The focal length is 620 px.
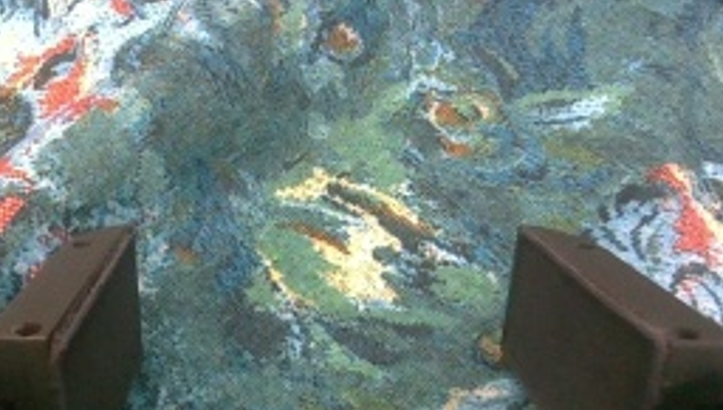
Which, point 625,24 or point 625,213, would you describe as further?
point 625,24

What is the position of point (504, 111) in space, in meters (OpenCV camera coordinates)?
(0.029, -0.019, 0.137)

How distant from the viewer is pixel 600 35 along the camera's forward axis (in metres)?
0.155

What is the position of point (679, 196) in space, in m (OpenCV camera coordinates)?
(0.060, -0.001, 0.129)

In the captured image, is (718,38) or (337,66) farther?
(718,38)

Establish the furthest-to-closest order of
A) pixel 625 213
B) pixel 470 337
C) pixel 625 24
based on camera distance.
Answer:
1. pixel 625 24
2. pixel 625 213
3. pixel 470 337

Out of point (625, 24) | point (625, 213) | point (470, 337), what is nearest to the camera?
point (470, 337)

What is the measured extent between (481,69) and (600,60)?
0.028 meters

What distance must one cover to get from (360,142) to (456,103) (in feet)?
0.079

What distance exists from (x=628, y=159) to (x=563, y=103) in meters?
0.018

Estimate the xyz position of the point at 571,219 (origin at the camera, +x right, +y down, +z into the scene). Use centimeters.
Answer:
(3.8, 0.3, 11.9)

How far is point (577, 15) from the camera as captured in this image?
0.522 feet

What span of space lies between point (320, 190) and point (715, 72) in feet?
0.313

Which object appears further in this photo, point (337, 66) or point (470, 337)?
point (337, 66)

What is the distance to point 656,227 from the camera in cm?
12.4

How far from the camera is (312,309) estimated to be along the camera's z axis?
0.103 metres

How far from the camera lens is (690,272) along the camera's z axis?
0.119 meters

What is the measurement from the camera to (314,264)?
10.8 centimetres

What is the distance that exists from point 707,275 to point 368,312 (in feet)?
0.203

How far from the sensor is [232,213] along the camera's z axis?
0.111 metres

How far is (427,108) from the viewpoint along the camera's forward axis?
0.134 meters

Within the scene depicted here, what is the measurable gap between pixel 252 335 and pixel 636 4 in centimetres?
13.1

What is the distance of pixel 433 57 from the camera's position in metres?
0.143
